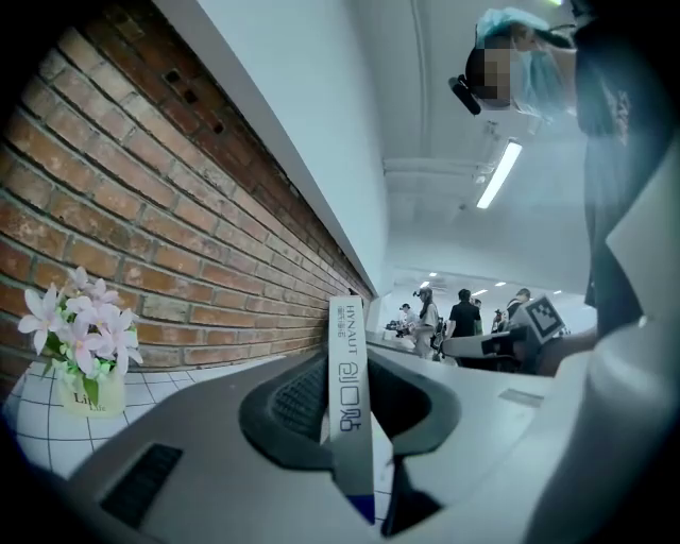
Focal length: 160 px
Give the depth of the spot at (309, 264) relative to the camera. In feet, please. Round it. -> 3 ft
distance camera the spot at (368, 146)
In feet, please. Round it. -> 4 ft
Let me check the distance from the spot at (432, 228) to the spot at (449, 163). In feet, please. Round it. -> 6 ft
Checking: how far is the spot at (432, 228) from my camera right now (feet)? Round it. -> 10 ft
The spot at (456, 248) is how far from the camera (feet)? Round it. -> 9 ft
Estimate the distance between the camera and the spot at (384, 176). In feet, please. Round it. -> 6 ft
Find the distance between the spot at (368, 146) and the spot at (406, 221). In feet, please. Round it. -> 8 ft
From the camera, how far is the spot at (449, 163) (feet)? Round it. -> 5 ft
